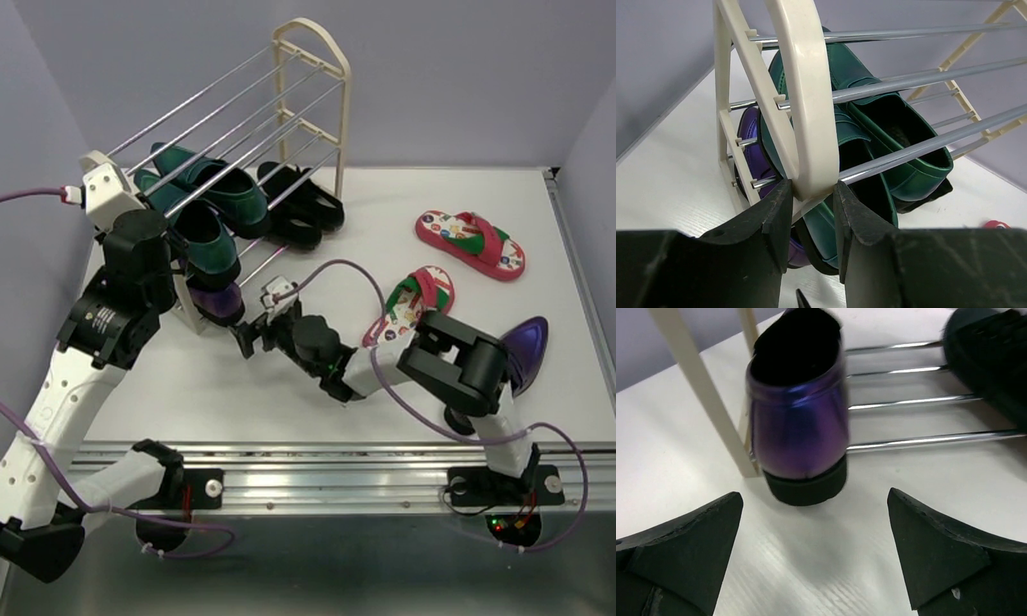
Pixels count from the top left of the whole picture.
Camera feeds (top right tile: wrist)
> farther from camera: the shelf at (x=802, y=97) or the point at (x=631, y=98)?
The point at (x=631, y=98)
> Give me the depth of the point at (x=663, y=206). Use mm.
418 mm
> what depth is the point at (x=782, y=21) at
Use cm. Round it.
10 cm
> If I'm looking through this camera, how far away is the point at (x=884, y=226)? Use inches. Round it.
3 in
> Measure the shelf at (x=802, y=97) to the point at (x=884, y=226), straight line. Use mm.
62 mm
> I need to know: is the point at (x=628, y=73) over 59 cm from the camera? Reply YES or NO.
NO
